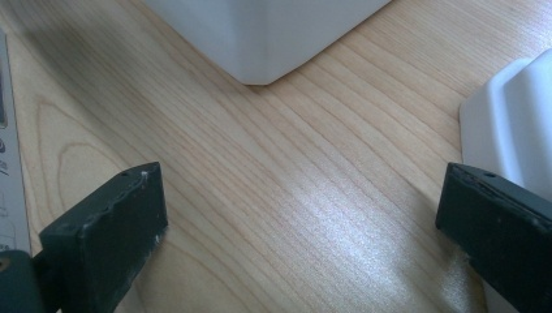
Operator: Estimate how far from the lens pixel (444, 56) is. Give it in centimetres. No need to be exact.
Robot: Roughly 13 cm.
Operator: Checking: how far is pixel (21, 37) from my camera right now, in centimetres? No need to be exact.
Robot: Depth: 14 cm.
Operator: Let me check the distance from pixel (293, 231) to pixel (136, 213). Give it in centimetres. No need to be exact.
Robot: About 5 cm apart.
Operator: Find out if pixel (303, 141) is farther than 7 cm from the camera
Write 1 for yes and 0 for no.
Robot: 1
Operator: What's the depth to pixel (452, 89), in centimetres? No need to be exact.
Robot: I'd say 12 cm.
Operator: Given 6.6 cm, is pixel (293, 231) nearer the camera than that? Write 1 for yes and 0 for no.
Robot: 0
